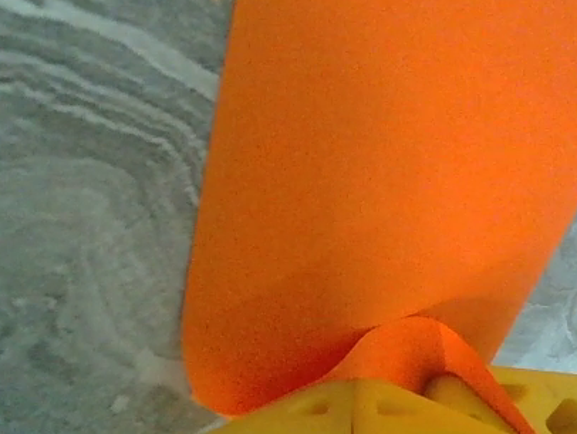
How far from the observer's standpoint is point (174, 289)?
71mm

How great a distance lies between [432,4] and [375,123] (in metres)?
0.017

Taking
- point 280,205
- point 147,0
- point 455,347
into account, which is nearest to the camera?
point 147,0

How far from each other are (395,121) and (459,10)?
17 millimetres

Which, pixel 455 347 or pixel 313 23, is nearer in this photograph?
pixel 313 23

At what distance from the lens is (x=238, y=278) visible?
0.075 m

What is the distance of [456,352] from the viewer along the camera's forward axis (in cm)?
10.5

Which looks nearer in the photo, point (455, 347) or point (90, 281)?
point (90, 281)

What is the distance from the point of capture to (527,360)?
18.0cm

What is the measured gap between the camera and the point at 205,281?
73mm

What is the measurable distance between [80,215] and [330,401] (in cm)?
4.4

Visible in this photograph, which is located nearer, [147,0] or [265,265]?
[147,0]

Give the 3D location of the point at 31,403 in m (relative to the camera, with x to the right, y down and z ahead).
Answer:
(-0.029, 0.021, 0.067)

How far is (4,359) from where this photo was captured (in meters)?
0.062

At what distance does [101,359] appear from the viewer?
0.070 m

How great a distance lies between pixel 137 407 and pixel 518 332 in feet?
0.392

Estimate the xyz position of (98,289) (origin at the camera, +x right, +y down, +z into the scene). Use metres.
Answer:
(-0.021, 0.008, 0.065)

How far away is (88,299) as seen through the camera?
6.4cm

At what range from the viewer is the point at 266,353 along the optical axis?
85 millimetres

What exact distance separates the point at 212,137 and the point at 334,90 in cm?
1.6

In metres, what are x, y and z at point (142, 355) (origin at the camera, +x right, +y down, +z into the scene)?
(-0.019, 0.018, 0.074)

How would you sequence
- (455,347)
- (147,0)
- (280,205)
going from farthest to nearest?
(455,347) → (280,205) → (147,0)

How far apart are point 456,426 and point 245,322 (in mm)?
32
